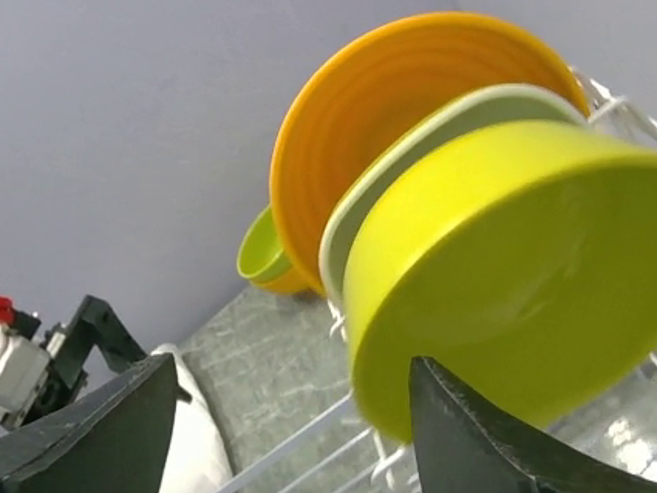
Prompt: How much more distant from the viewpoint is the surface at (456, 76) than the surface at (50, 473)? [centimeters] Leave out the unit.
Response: 15.7

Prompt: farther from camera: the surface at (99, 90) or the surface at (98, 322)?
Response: surface at (99, 90)

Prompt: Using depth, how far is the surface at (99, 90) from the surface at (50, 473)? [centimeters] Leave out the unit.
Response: 71.4

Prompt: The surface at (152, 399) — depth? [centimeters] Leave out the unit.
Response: 12.2

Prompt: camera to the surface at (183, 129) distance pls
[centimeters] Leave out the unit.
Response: 76.0

